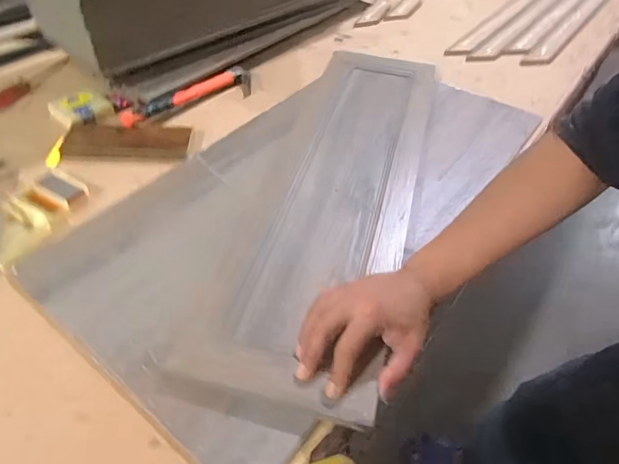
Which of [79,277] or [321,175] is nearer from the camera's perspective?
[79,277]

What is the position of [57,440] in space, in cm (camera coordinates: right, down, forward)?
(-21.5, 17.7, 36.9)

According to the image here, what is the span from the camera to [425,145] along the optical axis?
66.8 cm

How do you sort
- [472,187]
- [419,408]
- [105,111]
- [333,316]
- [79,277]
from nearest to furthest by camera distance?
[333,316]
[79,277]
[472,187]
[105,111]
[419,408]

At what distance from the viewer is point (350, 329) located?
0.382 metres

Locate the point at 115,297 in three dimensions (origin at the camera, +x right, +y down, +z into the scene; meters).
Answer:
(-0.204, 0.069, 0.457)

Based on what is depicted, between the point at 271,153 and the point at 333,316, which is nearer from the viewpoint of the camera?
the point at 333,316

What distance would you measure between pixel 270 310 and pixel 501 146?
17.78 inches

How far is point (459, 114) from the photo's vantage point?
28.82 inches

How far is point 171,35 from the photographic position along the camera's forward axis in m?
0.700

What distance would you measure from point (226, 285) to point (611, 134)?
381 mm

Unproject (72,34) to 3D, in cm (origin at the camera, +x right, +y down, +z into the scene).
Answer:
(-34.9, -29.1, 63.8)

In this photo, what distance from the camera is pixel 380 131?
681 mm

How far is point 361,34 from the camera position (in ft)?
3.074

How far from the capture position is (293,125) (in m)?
0.678

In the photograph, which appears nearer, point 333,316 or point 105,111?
point 333,316

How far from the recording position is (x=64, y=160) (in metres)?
0.597

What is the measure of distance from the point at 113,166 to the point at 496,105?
2.063 feet

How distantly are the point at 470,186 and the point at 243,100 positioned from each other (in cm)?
40.1

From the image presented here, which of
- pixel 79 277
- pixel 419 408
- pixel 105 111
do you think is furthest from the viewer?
pixel 419 408

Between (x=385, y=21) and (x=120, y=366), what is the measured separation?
893mm

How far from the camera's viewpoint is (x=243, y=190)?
58.5 centimetres

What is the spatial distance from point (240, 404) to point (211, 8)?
0.639 m
